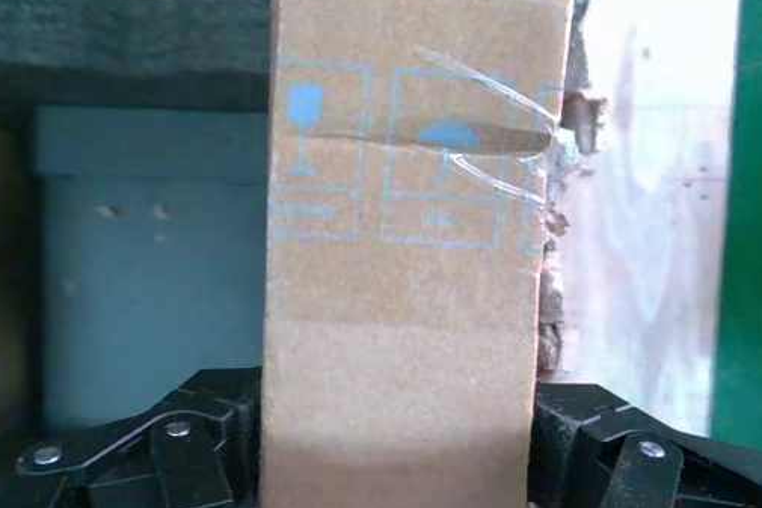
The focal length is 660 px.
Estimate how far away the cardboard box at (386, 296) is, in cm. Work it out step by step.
Actual span ≈ 5.1 cm
Opposite edges: (267, 293), (536, 300)
Span in pixels = √((536 − 267)² + (300 − 293)²) = 269 px
Distance from the camera = focal length × actual span / span in pixels = 660 × 5.1 / 269 = 12.5 cm
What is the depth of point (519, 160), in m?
0.124
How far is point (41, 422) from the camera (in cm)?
42.1
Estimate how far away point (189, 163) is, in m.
0.382
